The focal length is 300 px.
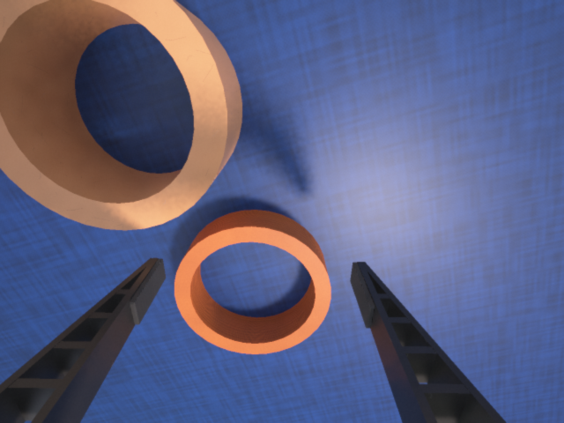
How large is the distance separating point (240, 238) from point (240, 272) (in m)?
0.046

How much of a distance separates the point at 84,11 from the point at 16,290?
0.640 feet

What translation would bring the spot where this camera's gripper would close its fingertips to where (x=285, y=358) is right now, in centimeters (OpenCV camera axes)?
(1.3, 8.9, 9.9)

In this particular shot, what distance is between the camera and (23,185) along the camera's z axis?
130mm

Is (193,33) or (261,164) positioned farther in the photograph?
(261,164)

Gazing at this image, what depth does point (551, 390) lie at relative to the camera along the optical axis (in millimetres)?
249

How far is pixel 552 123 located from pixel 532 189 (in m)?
0.038

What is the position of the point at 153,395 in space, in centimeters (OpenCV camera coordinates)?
(-10.8, 15.5, 25.2)

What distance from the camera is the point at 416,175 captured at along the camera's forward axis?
17.7cm

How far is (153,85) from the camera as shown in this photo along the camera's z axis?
15.8 centimetres

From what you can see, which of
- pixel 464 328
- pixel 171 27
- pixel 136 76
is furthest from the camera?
pixel 464 328

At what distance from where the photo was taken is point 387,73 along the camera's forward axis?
0.511 ft

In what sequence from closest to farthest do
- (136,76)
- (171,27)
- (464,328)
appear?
(171,27) → (136,76) → (464,328)

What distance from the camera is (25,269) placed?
203mm

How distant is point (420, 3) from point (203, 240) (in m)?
0.162

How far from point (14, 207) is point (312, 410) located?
26.9 cm

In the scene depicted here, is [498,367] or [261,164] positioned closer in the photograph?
[261,164]

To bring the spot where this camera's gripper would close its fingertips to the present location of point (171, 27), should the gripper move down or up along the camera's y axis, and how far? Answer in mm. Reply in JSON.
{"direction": "up", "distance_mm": 92}

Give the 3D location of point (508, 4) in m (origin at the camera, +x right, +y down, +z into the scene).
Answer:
(0.109, -0.099, 0.144)

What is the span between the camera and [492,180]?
178 mm

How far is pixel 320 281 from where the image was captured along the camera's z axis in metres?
0.178

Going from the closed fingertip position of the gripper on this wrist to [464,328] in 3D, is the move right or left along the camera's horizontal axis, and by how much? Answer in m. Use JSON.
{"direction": "right", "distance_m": 0.147}

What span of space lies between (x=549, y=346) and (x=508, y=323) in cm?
4.4

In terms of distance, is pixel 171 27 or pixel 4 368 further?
pixel 4 368

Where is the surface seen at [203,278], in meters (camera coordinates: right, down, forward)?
(-0.054, 0.046, 0.206)

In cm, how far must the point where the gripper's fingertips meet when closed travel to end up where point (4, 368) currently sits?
25.6

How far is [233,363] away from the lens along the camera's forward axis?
238 millimetres
